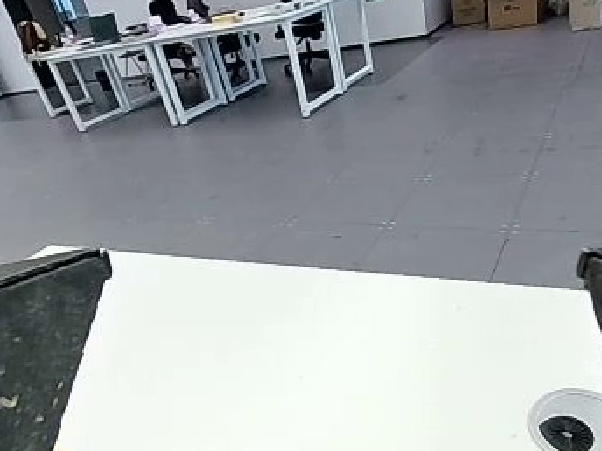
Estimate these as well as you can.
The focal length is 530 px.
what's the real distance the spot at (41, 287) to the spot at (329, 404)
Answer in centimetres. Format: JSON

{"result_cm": 30.8}

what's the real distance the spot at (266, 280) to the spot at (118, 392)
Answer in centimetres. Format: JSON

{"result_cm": 16.3}

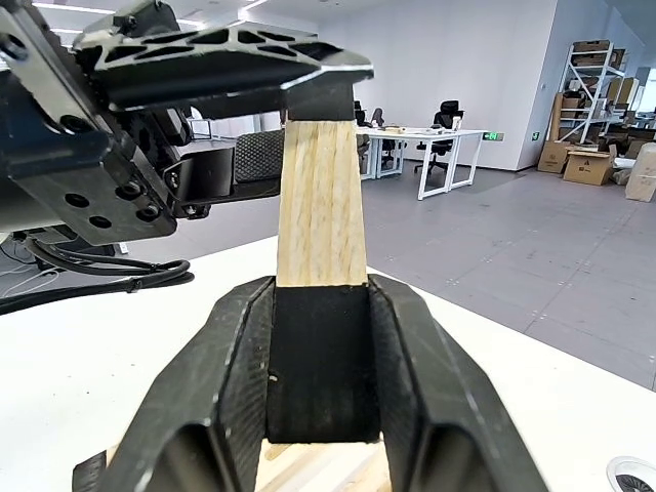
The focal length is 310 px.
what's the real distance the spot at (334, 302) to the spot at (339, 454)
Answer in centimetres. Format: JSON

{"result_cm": 24.8}

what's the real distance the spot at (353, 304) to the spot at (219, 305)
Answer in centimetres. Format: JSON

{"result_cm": 3.6}

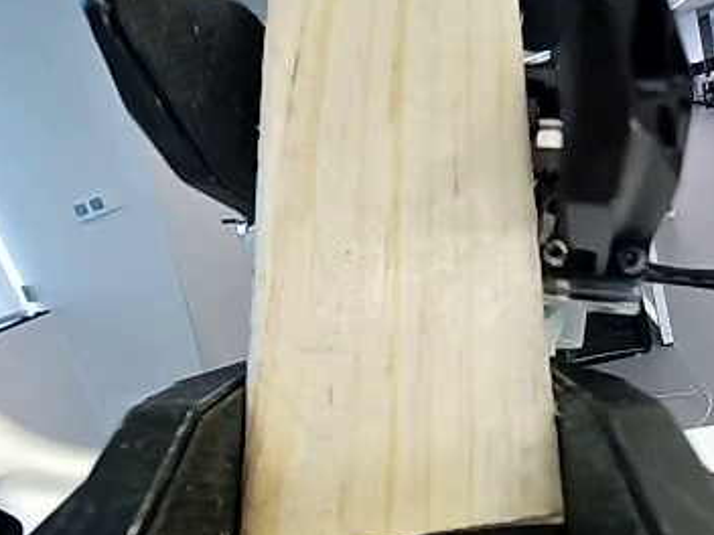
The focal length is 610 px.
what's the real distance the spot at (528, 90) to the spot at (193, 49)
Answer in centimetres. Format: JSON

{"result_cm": 6.6}

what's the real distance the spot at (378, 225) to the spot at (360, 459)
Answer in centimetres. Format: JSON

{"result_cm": 3.4}

